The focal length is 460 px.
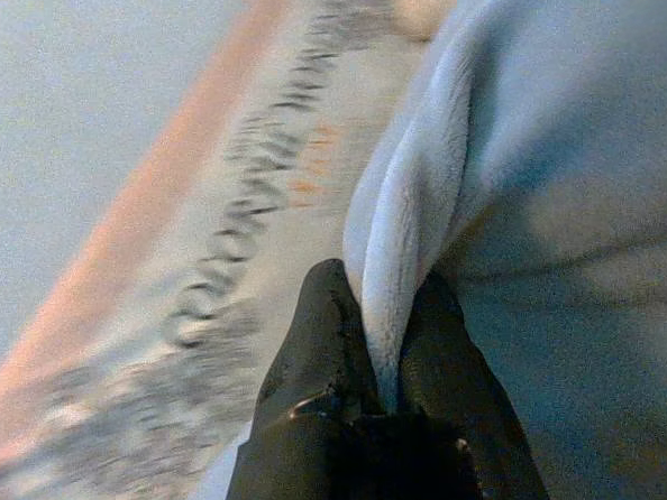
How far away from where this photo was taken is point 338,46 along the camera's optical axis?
893 millimetres

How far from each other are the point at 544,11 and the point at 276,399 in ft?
0.236

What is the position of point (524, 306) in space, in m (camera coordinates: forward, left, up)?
(0.091, -0.038, -0.011)

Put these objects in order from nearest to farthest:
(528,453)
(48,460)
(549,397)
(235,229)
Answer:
(528,453), (549,397), (48,460), (235,229)

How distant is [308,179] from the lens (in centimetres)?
75.8

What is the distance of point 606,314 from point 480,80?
0.052m

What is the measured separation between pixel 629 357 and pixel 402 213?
2.08 inches

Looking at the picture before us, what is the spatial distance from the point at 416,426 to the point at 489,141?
4.5cm

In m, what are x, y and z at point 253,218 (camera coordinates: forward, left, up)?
(0.712, 0.126, 0.050)

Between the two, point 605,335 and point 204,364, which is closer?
point 605,335

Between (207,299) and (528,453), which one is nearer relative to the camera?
(528,453)

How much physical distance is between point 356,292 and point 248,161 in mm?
713

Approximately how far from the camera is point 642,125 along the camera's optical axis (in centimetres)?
6.9

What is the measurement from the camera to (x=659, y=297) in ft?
0.270

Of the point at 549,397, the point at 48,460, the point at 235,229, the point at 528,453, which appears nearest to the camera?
the point at 528,453

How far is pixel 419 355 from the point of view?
6.5cm

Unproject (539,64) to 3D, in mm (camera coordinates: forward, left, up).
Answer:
(71, -32, 29)

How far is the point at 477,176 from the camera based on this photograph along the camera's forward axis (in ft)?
0.239

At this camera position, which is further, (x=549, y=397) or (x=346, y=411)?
(x=549, y=397)

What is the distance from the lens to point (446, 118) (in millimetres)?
72

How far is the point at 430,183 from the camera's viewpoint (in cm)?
7.1

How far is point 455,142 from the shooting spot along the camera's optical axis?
7.2 cm

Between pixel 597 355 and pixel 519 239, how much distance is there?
2.8cm
